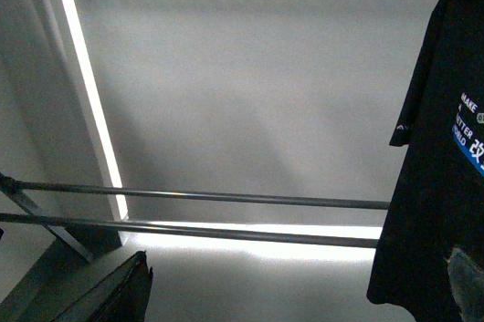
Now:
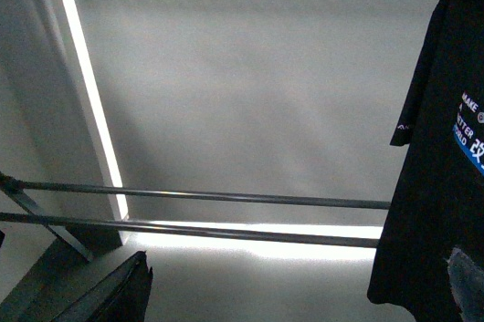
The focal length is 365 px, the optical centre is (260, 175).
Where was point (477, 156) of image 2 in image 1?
[476, 156]
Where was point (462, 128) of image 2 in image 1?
[461, 128]
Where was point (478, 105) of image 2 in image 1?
[477, 105]
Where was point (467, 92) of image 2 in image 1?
[466, 93]
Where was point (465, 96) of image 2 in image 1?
[464, 96]
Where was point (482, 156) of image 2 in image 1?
[481, 156]
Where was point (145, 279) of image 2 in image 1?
on the gripper
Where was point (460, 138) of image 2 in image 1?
[459, 138]
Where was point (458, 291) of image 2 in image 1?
on the gripper
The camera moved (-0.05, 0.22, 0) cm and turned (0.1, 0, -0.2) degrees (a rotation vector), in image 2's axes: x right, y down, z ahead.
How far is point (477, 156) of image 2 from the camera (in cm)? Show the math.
In image 1: (476, 156)
Lens distortion: small
With the camera's turn undone = (476, 156) rotated by (-0.1, 0, 0.2) degrees = (476, 157)
Disparity in x = 476 − 477 = -1 px, too small to triangulate
Estimated depth ≈ 58.0 cm
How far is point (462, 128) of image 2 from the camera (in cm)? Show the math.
In image 1: (461, 128)
Lens distortion: small
With the camera's turn undone = (461, 128) rotated by (-0.1, 0, 0.2) degrees = (461, 129)
Disparity in x = 461 − 462 = -1 px, too small to triangulate
Estimated depth ≈ 61.2 cm
